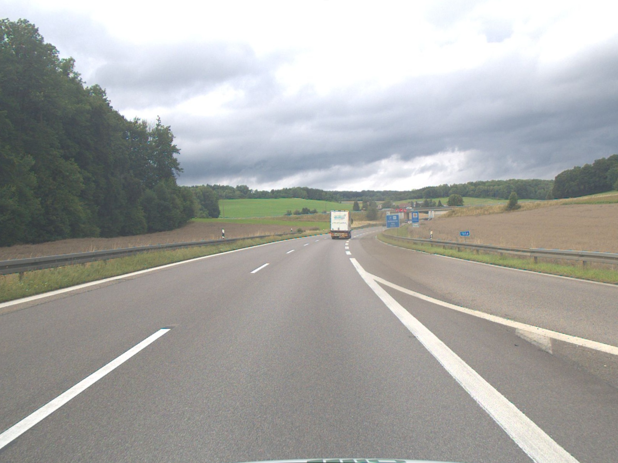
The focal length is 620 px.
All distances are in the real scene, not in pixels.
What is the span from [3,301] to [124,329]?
4909 millimetres

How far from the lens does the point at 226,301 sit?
13.2 meters

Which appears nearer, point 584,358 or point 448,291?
point 584,358

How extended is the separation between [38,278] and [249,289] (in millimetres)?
5105

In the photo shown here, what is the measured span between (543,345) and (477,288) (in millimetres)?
8344

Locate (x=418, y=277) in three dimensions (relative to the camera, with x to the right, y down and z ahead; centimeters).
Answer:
(353, 141, 1996)

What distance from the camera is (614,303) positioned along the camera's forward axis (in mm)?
12974

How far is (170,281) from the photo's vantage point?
17922 mm

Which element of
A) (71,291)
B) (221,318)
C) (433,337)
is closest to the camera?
(433,337)

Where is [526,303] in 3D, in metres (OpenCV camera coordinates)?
(4.62, 1.46, 13.15)

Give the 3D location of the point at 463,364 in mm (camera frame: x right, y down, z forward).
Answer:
(1775, 1455, 7124)

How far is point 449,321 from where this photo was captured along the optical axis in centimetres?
1057

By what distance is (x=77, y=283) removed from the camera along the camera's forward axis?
55.6 feet

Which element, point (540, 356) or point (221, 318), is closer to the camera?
point (540, 356)

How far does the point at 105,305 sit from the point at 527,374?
8.54 metres

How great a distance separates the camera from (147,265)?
23.4 m

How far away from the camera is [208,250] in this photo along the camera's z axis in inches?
1424

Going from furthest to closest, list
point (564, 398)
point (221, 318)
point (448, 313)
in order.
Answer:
point (448, 313)
point (221, 318)
point (564, 398)

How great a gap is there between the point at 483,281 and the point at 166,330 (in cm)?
1168

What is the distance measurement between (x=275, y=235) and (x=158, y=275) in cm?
5112

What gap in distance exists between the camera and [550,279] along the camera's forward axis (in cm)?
1868

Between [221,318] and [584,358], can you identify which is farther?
[221,318]

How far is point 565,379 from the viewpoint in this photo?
6300 millimetres
